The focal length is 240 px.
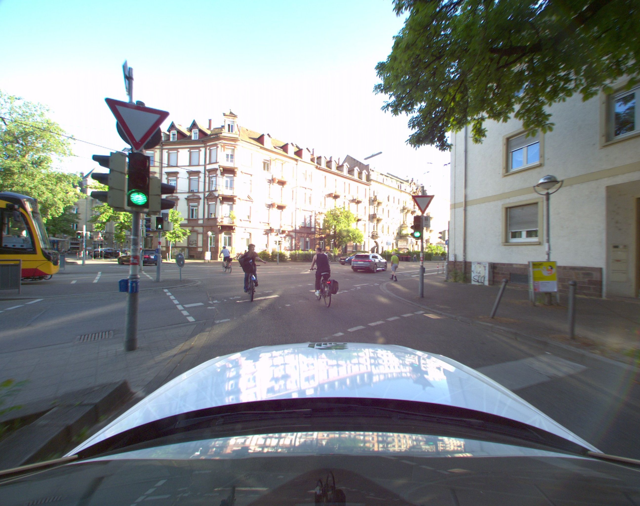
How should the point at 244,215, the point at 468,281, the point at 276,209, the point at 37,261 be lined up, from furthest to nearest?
the point at 276,209
the point at 244,215
the point at 468,281
the point at 37,261

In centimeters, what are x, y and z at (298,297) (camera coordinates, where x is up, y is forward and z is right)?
(-155, 819, -90)

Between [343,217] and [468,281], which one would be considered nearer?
[468,281]

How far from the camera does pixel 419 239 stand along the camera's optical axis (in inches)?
2491

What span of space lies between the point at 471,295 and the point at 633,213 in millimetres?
5175

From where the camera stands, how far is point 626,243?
742 centimetres

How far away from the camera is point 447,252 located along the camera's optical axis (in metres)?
13.2

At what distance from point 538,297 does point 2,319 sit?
13441mm

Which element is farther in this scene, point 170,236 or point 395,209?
point 395,209

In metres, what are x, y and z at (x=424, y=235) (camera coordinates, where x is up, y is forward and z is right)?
(4.34, 67.05, 27.87)

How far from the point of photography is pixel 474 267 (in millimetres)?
11325

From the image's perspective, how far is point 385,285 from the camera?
487 inches

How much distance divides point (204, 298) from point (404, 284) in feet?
30.2

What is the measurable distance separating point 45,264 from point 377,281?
47.5 feet

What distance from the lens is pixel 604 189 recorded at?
756 cm

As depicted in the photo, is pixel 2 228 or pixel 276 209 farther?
pixel 276 209

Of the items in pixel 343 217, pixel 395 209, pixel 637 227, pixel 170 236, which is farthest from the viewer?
pixel 395 209

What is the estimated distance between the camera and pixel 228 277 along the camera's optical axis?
41.4 feet

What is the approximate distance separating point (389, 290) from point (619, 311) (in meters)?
6.47

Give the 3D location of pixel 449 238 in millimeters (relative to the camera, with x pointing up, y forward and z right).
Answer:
(727, 13104, 6837)

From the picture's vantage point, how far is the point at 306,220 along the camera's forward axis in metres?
39.3

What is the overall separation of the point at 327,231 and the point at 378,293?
109 ft

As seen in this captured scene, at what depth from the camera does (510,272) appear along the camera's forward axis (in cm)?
1019
